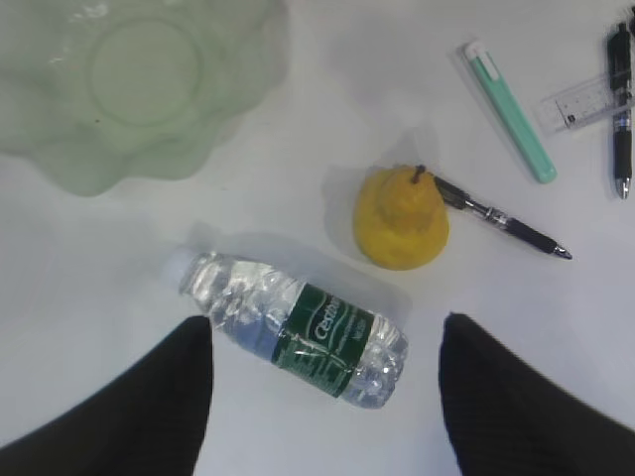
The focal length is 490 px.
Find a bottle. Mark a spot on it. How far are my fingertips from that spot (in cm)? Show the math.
Where the fingertips would meet: at (326, 350), depth ≈ 12.0 cm
Bottle: at (342, 347), depth ≈ 31.2 cm
Forward = object depth - fingertip depth = 31.2 - 12.0 = 19.2 cm
Right of the fingertips ≈ 1.4 cm
Down from the fingertips ≈ 4.9 cm
Total distance = sqrt(forward^2 + right^2 + down^2) = sqrt(19.2^2 + 1.4^2 + 4.9^2) = 19.9 cm
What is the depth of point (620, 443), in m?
0.07
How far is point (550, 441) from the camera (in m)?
0.07
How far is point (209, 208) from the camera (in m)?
0.38
